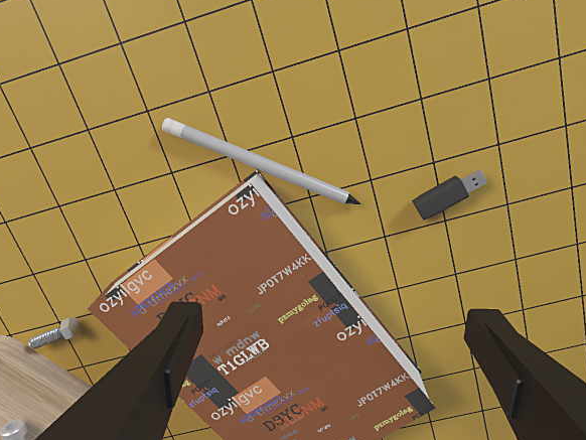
Q1. Farther one, the bolt seen at x=57, y=333 or the plug seen at x=447, y=193?
A: the bolt
B: the plug
A1. A

Q2. Farther one, the tray seen at x=14, y=393 or the pen seen at x=258, y=161?
A: the tray
B: the pen
A2. A

Q3. Farther one, pixel x=365, y=271 or pixel x=226, y=259?
A: pixel x=365, y=271
B: pixel x=226, y=259
A3. A

Q4. Farther one, pixel x=372, y=8 or pixel x=537, y=337?
A: pixel x=537, y=337
B: pixel x=372, y=8
A4. A

Q5. Farther one, pixel x=244, y=204 or pixel x=497, y=241?
A: pixel x=244, y=204
B: pixel x=497, y=241
A5. B

